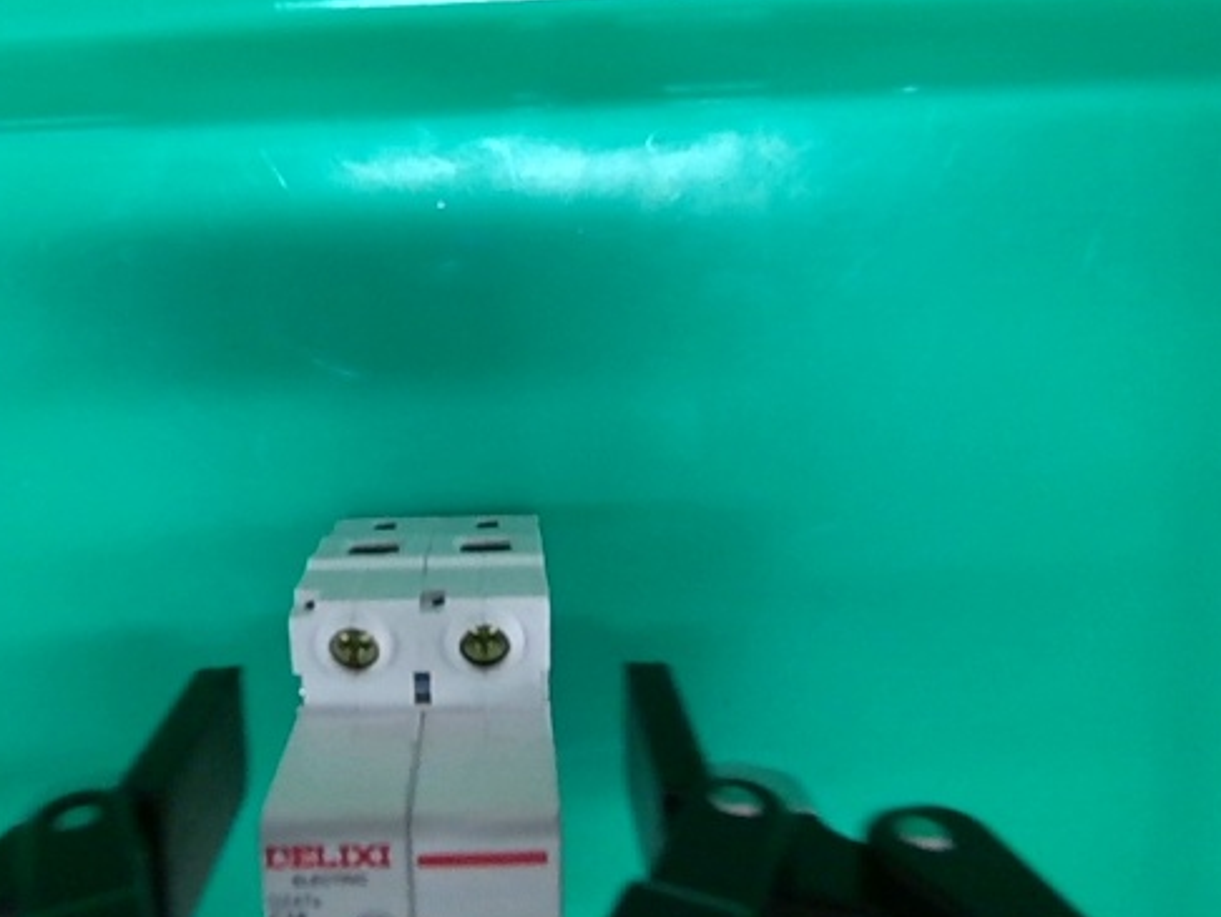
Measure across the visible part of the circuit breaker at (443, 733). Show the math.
Actual span ≈ 3.5 cm
Edges: (292, 733), (551, 733)
Span in pixels = 551 - 292 = 259 px
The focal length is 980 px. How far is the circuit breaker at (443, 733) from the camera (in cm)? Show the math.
Depth = focal length × actual span / span in pixels = 980 × 3.5 / 259 = 13.2 cm
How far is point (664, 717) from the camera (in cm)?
13.6
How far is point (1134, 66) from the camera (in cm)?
15.4
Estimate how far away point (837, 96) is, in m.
0.161
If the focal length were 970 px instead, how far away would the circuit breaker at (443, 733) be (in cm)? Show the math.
Depth = focal length × actual span / span in pixels = 970 × 3.5 / 259 = 13.1 cm
